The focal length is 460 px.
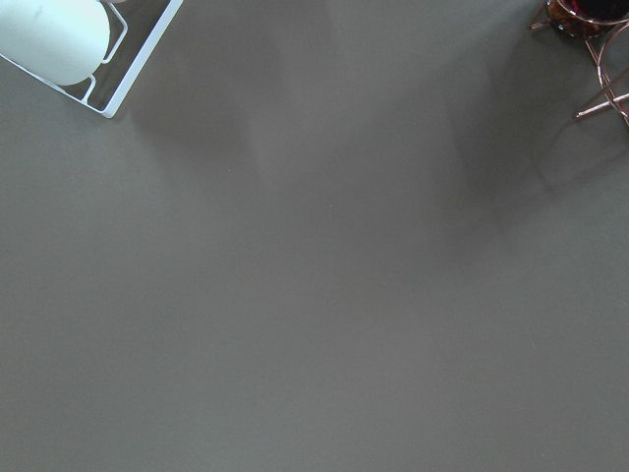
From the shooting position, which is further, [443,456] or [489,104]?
[489,104]

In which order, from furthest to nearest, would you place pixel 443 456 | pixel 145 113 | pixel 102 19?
1. pixel 145 113
2. pixel 443 456
3. pixel 102 19

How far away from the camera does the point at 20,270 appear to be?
0.425 metres

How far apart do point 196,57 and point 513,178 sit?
12.23 inches

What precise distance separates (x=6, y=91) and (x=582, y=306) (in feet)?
1.857

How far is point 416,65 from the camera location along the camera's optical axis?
1.357ft

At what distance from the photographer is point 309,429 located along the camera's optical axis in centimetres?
38.8

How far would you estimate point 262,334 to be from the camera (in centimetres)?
40.0

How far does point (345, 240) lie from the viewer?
1.320 feet

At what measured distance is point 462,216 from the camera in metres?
0.396

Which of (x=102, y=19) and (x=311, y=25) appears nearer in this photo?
(x=102, y=19)

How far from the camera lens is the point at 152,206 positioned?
42.1 centimetres

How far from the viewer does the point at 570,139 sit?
395 millimetres

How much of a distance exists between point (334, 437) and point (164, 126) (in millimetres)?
318

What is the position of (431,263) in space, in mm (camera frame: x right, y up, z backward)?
(101, -21, -394)

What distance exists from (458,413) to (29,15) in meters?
0.433

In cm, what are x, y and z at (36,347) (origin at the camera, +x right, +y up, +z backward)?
(-25.4, -9.9, -41.6)

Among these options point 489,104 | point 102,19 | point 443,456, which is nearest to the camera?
point 102,19

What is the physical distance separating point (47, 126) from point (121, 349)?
22.6cm

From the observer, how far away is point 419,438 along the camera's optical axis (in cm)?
37.9

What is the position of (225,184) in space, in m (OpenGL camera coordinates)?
(-0.082, 0.050, -0.417)

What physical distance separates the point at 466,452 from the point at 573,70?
1.118ft

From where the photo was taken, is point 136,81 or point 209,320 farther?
point 136,81
